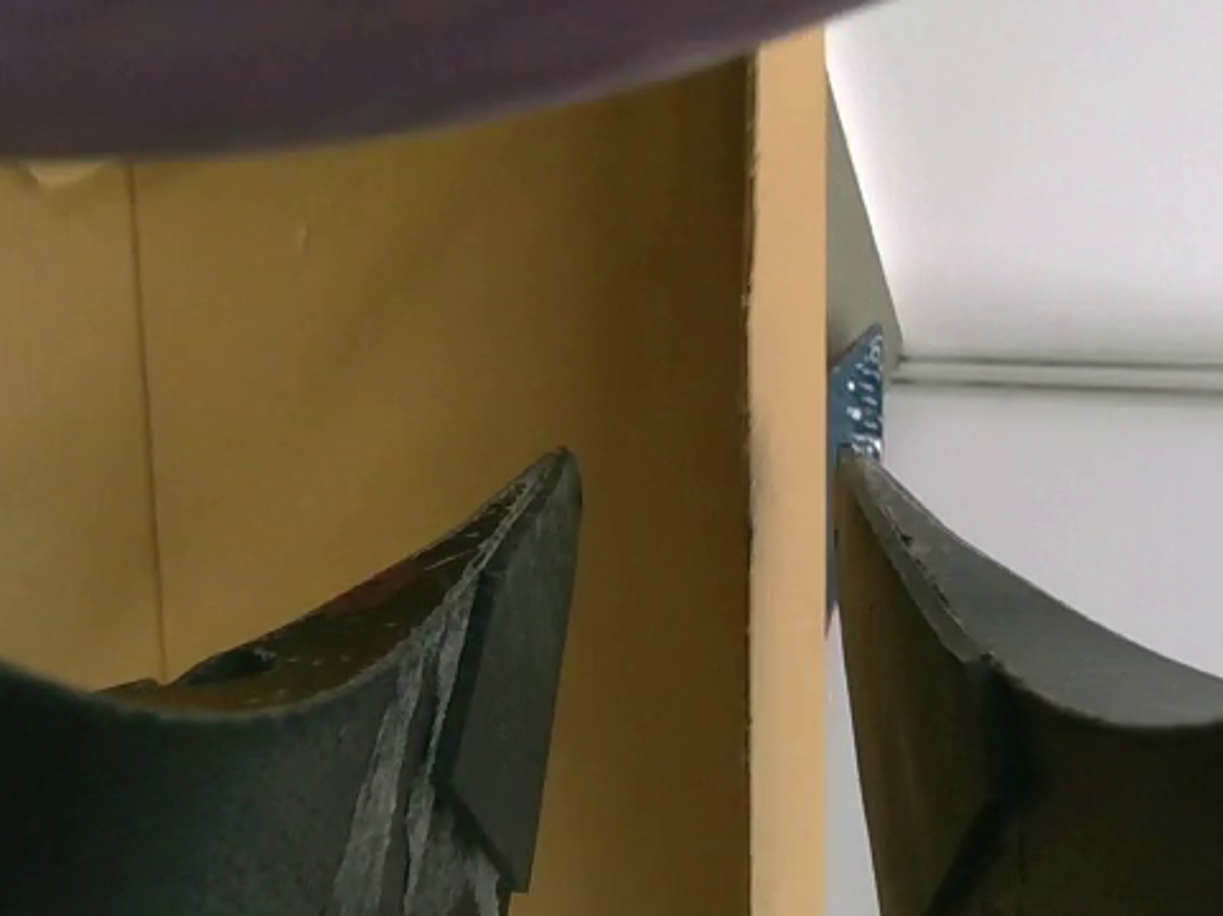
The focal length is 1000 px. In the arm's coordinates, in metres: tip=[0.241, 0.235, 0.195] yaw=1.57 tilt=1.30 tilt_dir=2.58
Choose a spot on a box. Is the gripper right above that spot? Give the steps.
Box: at (225, 382)
Spot straight below the gripper: (32, 442)
Offset right in the picture ≈ 0.034 m
Offset up in the picture ≈ 0.014 m
Picture right, in the arm's axes = (cos(yaw), sin(yaw)) = (cos(1.57), sin(1.57)) = (0.001, 1.000)
Picture up, in the arm's axes = (-sin(yaw), cos(yaw)) = (-1.000, 0.001)
Move = offset right × picture right + offset up × picture up = 0.034 × (0.001, 1.000) + 0.014 × (-1.000, 0.001) = (-0.014, 0.034) m
Goal = tip + move = (0.241, 0.235) + (-0.014, 0.034) = (0.227, 0.269) m
Distance to move = √((-0.014)² + 0.034²) = 0.037 m
Lined up (within 0.02 m)? 0.037 ≥ 0.02, so no
